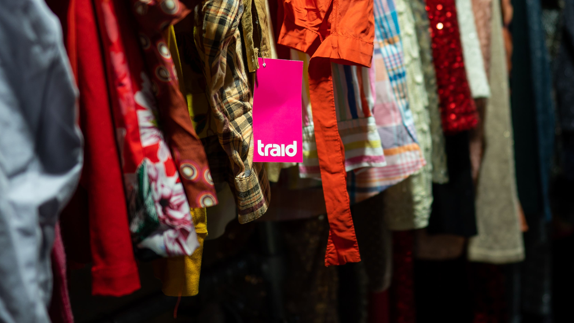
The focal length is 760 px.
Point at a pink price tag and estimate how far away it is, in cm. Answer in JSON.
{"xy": [278, 111], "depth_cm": 89.7}
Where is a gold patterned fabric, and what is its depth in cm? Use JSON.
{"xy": [230, 94], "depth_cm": 83.3}
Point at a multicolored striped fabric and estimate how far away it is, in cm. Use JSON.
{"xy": [388, 79], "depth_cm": 102.6}
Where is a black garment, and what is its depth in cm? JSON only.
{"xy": [523, 33], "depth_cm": 128.5}
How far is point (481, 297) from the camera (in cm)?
141.2
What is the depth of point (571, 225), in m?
1.678
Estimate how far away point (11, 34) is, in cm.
67.7
